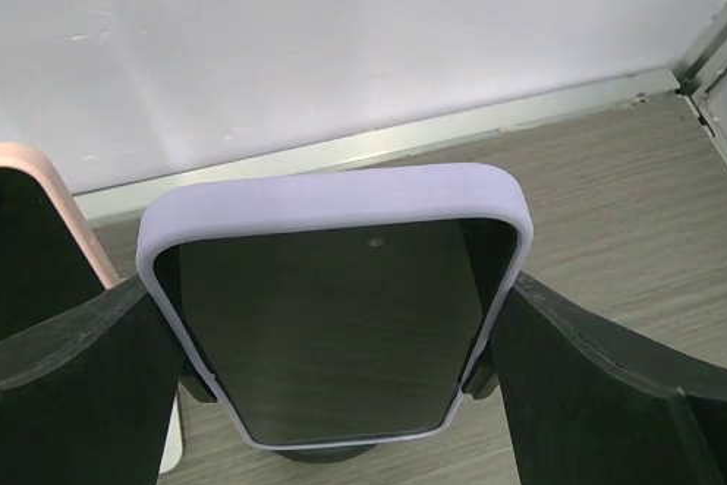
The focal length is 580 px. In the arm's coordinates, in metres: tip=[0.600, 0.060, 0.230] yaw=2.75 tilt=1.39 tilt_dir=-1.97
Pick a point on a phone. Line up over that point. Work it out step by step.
Phone: pixel (339, 327)
Spot straight below the gripper: (337, 278)
Error right in the image ≈ 0.001 m
Error up in the image ≈ -0.017 m
Image right, in the arm's axes = (cos(yaw), sin(yaw)) = (cos(2.75), sin(2.75)) = (-0.924, 0.382)
Image up, in the arm's axes = (-sin(yaw), cos(yaw)) = (-0.382, -0.924)
Move = error right × image right + error up × image up = 0.001 × (-0.924, 0.382) + (-0.017) × (-0.382, -0.924) = (0.006, 0.016) m
Goal = tip + move = (0.600, 0.060) + (0.006, 0.016) = (0.606, 0.076) m
Distance to move = √(0.006² + 0.016²) = 0.017 m
Already lined up (within 0.02 m)? 0.017 < 0.02, so yes
